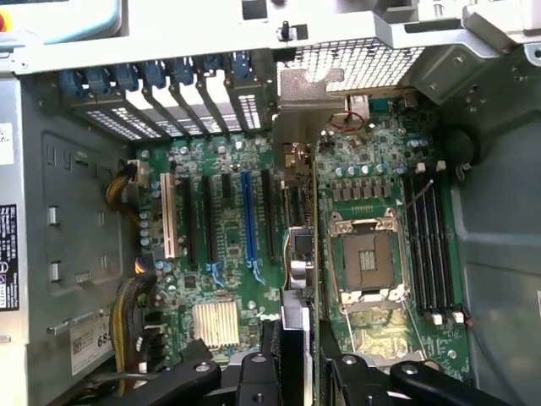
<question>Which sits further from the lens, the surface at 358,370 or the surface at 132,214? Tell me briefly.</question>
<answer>That's the surface at 132,214.</answer>
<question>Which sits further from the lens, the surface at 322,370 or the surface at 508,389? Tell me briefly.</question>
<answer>That's the surface at 508,389.</answer>
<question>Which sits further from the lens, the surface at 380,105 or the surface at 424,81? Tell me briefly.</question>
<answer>That's the surface at 380,105.</answer>
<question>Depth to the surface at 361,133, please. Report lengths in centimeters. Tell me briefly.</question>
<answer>Roughly 34.7 cm.</answer>
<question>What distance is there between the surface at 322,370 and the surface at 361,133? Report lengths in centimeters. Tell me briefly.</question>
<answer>~28.5 cm</answer>
